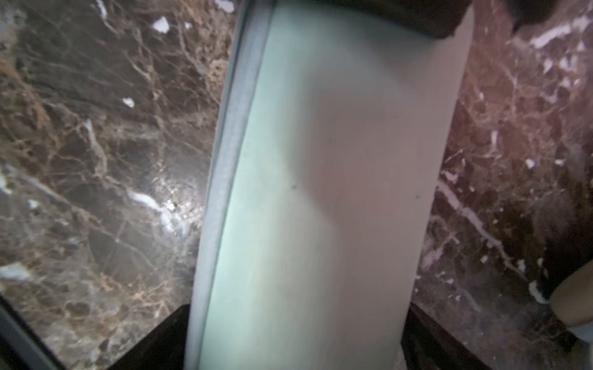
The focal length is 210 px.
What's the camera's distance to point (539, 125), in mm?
120
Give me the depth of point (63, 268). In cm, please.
9.9
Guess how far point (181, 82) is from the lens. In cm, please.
9.6
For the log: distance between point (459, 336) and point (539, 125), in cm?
12.7
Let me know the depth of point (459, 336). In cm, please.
13.1
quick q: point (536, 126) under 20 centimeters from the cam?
Yep.
